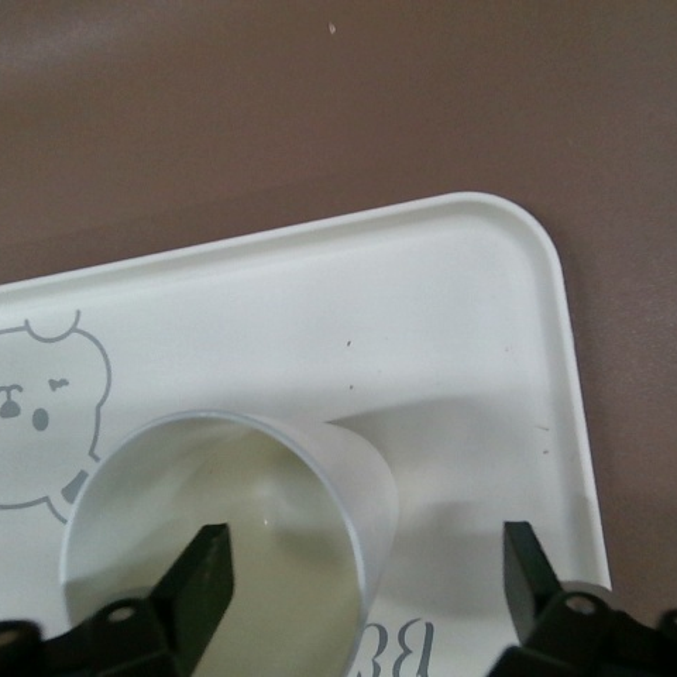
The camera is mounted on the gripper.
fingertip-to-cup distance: 4.9 cm.
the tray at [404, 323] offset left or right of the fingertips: 1.2 cm right.
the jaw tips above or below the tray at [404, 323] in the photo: Below.
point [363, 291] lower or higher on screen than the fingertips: Higher.
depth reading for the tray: 20.3 cm.
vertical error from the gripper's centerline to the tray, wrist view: 6.1 cm up.
